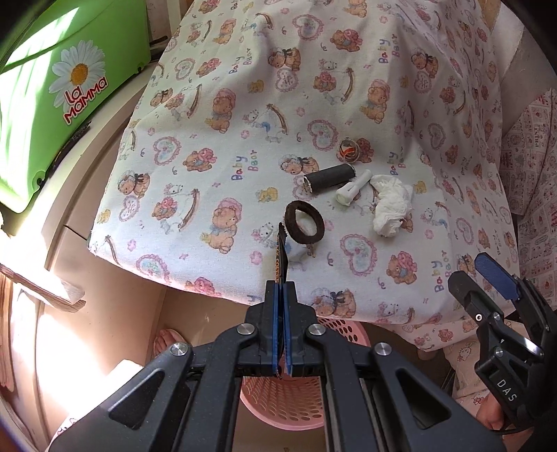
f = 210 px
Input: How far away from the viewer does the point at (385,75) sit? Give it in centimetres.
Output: It's roughly 15.3 centimetres from the lens.
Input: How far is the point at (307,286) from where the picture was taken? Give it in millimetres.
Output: 150 millimetres from the camera.
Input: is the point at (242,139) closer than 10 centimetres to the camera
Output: Nope
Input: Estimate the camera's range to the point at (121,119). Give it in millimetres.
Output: The camera is 227 millimetres from the point at (121,119).
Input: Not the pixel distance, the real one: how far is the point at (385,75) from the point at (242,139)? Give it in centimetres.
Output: About 16.7 centimetres.
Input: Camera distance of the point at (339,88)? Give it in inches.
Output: Around 7.2 inches.
